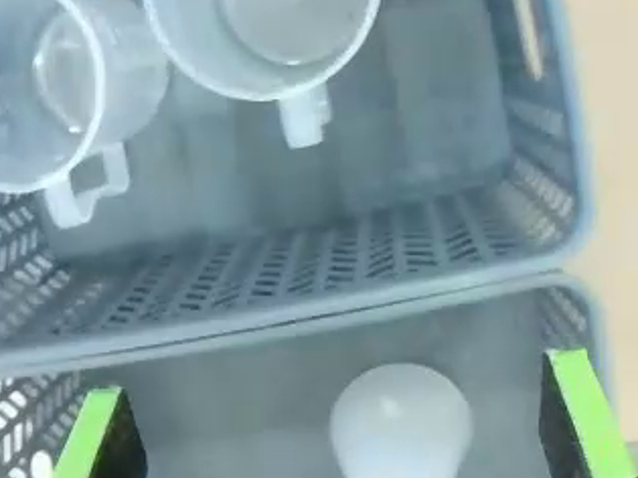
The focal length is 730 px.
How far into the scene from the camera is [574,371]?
0.432 feet

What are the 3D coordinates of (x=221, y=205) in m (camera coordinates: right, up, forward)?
(-0.055, 0.019, 0.415)

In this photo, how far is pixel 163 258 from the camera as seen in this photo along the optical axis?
42.0 centimetres

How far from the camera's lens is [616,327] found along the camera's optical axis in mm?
425

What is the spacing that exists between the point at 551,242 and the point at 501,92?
12.1cm

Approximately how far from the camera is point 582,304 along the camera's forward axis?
29.4cm

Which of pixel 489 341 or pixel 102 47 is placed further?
pixel 489 341

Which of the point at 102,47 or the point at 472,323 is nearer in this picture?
the point at 102,47

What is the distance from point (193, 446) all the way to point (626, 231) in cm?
30.1

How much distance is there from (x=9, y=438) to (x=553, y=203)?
300 mm

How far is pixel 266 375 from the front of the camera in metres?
0.44

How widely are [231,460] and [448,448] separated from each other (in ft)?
0.49

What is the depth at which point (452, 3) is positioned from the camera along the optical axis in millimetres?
375

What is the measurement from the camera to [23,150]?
13.62 inches

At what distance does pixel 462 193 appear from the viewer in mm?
397

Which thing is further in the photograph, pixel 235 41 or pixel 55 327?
pixel 235 41

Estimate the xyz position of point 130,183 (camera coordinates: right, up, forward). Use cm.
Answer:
(-10.9, 3.2, 41.5)

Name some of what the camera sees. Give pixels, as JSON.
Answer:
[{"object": "baskets", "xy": [519, 13]}]
